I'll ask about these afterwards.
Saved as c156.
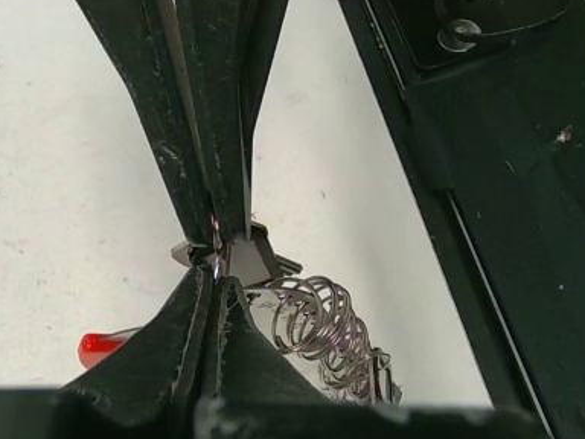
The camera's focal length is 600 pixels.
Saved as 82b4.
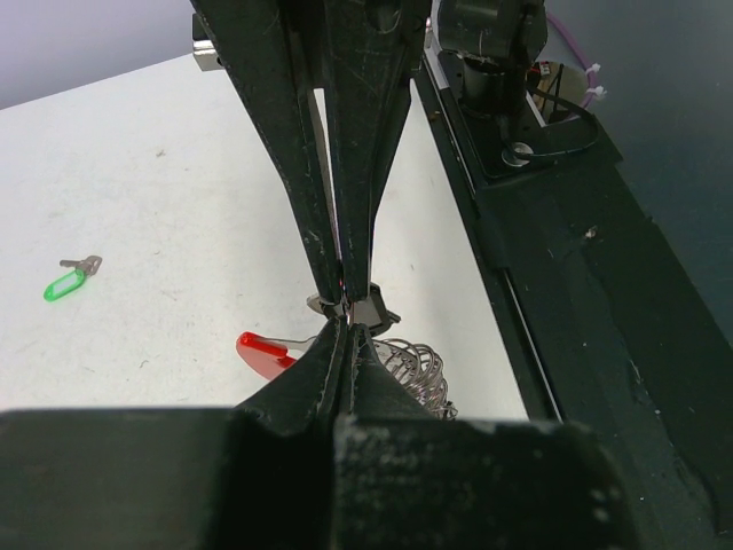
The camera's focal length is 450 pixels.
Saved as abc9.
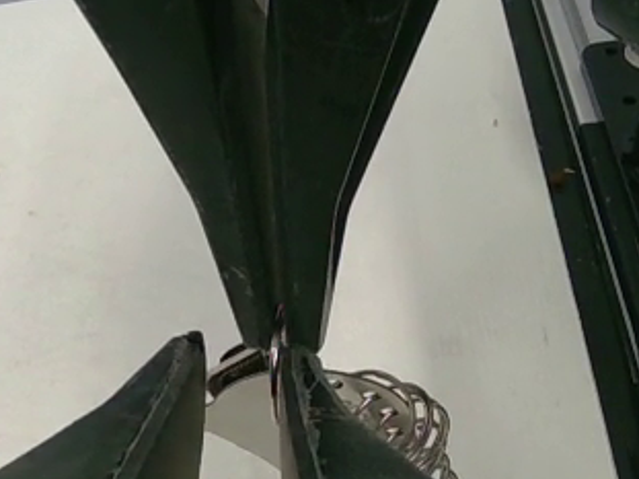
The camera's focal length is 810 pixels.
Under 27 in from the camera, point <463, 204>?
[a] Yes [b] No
a
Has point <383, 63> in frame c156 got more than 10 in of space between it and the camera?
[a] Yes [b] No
a
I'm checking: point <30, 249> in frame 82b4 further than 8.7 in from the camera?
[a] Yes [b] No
a
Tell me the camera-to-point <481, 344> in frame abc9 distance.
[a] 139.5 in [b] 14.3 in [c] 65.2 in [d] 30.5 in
b
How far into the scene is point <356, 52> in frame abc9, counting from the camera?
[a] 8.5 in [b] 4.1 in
b
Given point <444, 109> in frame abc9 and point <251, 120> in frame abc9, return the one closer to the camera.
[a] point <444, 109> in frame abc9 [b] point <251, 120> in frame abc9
b
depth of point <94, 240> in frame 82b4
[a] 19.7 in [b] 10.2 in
a
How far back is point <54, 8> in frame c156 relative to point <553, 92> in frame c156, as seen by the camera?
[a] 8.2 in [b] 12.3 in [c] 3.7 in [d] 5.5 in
d
